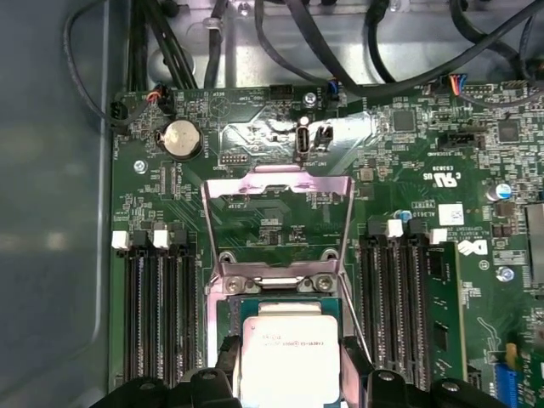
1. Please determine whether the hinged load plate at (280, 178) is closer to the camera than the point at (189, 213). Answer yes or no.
Yes
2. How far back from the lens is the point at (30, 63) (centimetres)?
Somewhere near 13.0 centimetres.
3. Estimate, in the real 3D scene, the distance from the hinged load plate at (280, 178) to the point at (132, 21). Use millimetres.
Straight line: 159 millimetres.
